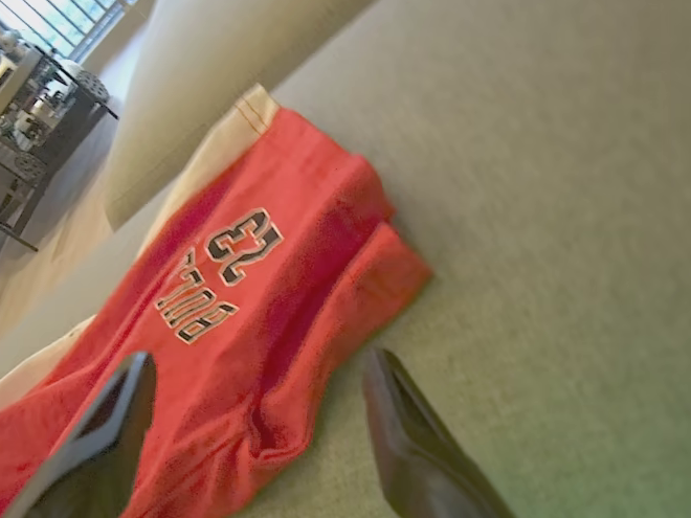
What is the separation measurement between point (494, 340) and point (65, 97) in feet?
9.133

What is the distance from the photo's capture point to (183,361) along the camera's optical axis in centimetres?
18.4

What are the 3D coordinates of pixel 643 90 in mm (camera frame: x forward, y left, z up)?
(163, -82, 47)

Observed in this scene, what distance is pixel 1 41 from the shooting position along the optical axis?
222.1 cm

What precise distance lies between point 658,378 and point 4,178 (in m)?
2.876

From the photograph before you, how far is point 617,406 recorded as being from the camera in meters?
0.120

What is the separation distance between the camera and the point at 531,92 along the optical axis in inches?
7.42

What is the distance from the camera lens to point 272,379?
159 millimetres

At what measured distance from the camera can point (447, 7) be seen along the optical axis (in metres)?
0.260

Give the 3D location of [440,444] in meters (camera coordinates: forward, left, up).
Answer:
(0.083, -0.014, -0.029)

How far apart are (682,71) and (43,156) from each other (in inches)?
108.96

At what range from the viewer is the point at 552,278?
14.4 cm

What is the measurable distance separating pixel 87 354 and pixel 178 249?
0.067 m

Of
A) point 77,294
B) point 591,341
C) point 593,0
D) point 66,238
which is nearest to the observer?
point 591,341

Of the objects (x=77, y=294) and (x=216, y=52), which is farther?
(x=216, y=52)

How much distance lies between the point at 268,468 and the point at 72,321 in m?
0.248

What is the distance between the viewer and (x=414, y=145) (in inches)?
8.22

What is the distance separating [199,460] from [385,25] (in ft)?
0.792

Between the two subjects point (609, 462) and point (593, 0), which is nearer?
point (609, 462)

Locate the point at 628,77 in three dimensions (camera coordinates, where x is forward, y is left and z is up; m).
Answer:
(0.169, -0.081, 0.052)

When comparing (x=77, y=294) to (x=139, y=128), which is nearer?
(x=77, y=294)

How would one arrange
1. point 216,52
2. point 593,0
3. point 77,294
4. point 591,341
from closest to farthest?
1. point 591,341
2. point 593,0
3. point 77,294
4. point 216,52

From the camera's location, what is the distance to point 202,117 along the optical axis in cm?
55.7
